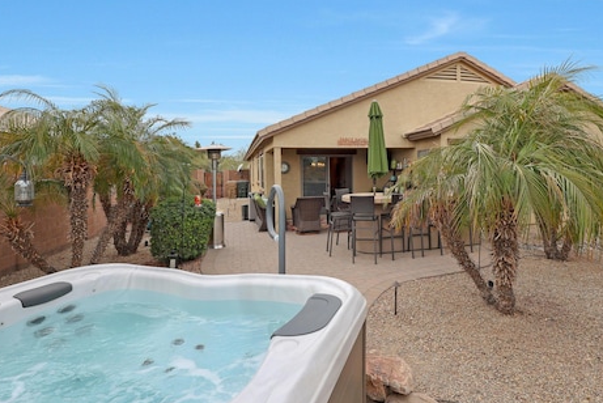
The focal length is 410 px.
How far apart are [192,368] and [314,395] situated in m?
2.36

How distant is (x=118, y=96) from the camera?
24.3 ft

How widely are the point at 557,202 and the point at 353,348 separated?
2.55m

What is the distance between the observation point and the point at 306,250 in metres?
9.68

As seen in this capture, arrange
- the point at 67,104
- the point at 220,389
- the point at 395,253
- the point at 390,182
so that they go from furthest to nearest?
the point at 390,182
the point at 395,253
the point at 67,104
the point at 220,389

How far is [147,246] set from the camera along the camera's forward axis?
35.1ft

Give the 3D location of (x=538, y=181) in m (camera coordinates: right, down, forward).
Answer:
(2.43, -0.21, 3.96)

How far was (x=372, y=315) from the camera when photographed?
538cm

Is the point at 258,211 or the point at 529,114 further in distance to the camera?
the point at 258,211

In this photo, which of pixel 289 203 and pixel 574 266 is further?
pixel 289 203

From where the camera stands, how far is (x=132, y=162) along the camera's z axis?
669 cm

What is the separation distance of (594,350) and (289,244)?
7460 mm

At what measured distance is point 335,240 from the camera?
35.7 ft

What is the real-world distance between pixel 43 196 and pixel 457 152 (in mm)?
6559

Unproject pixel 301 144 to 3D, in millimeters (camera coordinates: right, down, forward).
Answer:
(32, -1751, 12309)

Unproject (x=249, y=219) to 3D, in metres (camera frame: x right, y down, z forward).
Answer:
(-2.03, 0.67, 16.49)

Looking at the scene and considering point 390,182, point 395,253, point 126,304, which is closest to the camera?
point 126,304

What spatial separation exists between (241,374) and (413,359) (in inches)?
67.4

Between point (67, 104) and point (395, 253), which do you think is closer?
point (67, 104)

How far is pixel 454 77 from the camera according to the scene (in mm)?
13404

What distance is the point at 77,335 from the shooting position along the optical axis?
16.1ft

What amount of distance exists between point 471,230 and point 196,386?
10.9 feet

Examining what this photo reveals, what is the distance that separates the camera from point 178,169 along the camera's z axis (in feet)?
28.3
